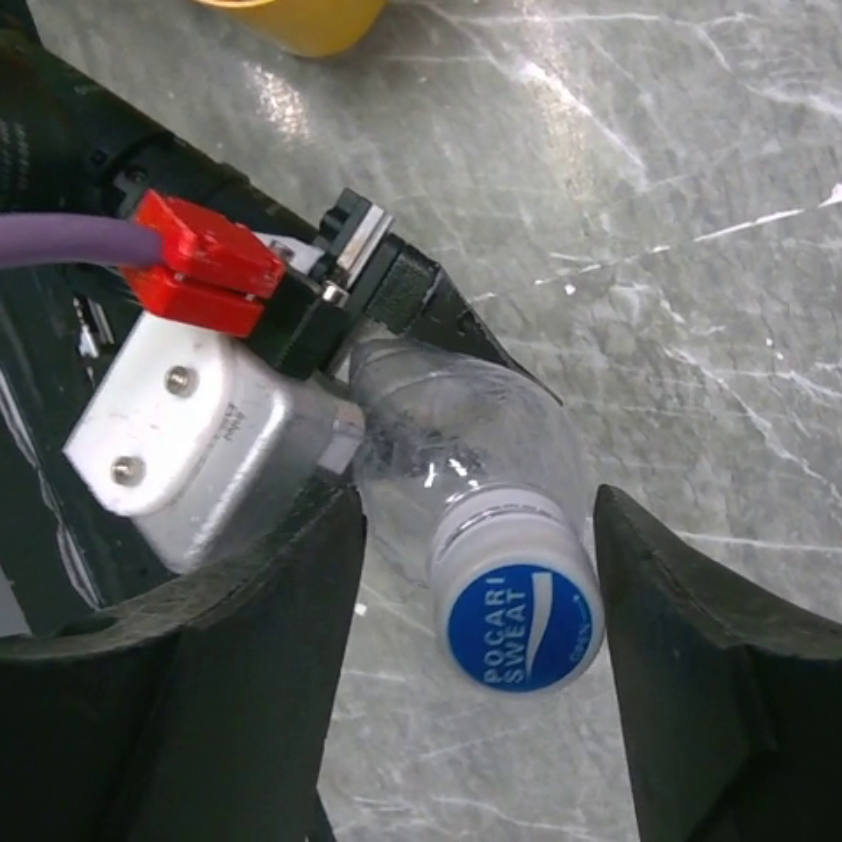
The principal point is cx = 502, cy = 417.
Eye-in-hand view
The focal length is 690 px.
Q1. so where's the bottle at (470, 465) relative to the camera? x, y, z please, in millimetres, axes x right, y up, z backward.
A1. (-6, -10, -145)

